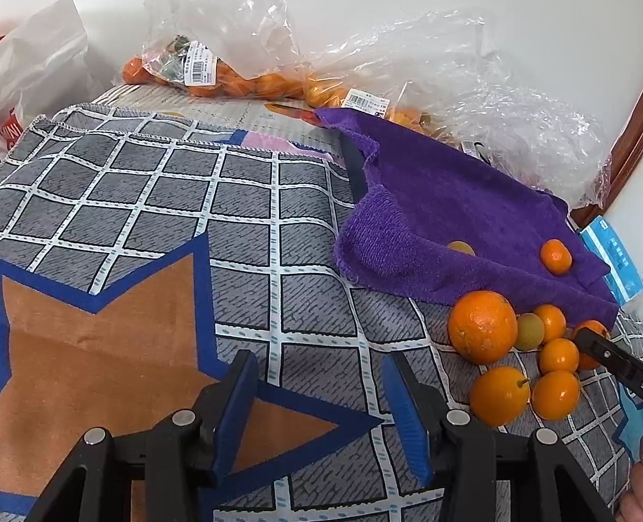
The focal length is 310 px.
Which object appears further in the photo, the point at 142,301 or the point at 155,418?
the point at 142,301

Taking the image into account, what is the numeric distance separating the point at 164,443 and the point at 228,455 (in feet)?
0.057

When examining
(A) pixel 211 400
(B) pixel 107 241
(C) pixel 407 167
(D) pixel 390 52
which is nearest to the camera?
(A) pixel 211 400

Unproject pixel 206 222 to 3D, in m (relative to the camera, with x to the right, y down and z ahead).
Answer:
(-0.065, -0.022, 0.170)

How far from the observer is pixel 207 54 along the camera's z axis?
0.255 meters

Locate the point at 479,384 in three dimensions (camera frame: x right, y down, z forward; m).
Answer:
(0.079, 0.060, 0.132)

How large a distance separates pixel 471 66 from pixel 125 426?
54.0cm

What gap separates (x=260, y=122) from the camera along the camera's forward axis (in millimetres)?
285

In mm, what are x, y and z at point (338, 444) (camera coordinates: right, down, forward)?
(7, 70, 105)

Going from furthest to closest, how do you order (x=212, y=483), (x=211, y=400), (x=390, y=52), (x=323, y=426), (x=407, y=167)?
(x=390, y=52), (x=407, y=167), (x=323, y=426), (x=211, y=400), (x=212, y=483)

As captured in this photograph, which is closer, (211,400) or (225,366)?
(211,400)

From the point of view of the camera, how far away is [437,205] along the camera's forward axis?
0.272m

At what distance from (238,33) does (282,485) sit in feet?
1.024

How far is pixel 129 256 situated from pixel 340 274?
112mm

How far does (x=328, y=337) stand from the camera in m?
0.140

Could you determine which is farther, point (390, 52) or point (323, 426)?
point (390, 52)

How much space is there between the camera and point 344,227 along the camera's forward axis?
0.536 ft

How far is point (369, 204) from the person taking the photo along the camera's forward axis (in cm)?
16.0

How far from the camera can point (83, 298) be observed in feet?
0.354

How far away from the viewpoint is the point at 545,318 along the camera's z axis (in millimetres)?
183

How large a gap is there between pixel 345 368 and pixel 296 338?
26 millimetres

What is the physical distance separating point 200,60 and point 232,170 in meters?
0.164

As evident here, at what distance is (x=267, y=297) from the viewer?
144mm
